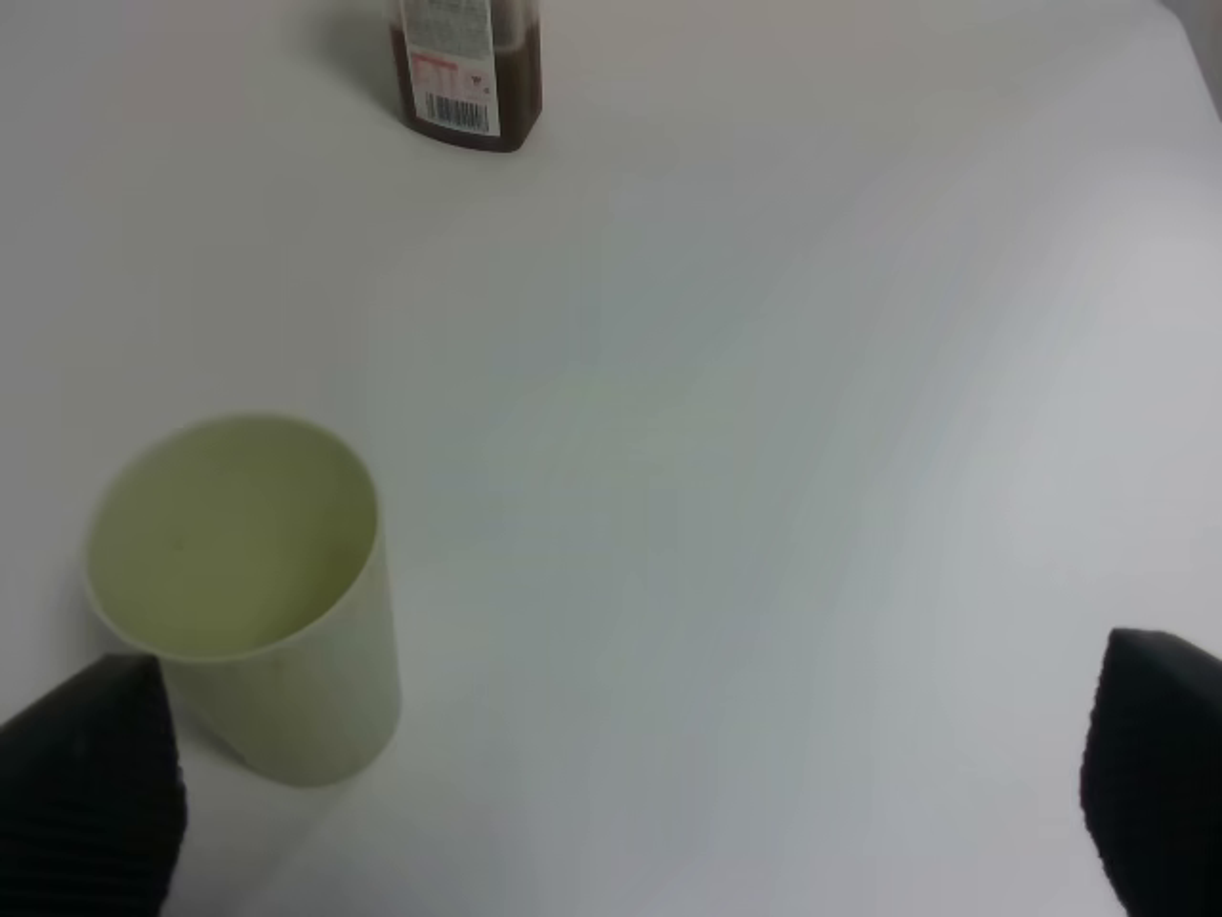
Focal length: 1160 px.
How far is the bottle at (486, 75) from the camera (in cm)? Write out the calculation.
Actual span ≈ 6.2 cm
Endpoints: (398, 75), (539, 75)
Apparent span = 539 − 398 = 141 px
Distance from the camera = focal length × actual span / apparent span = 1160 × 6.2 / 141 = 51.0 cm
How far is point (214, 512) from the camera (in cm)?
33.3
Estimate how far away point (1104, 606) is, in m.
0.418
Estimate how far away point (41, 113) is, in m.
0.548
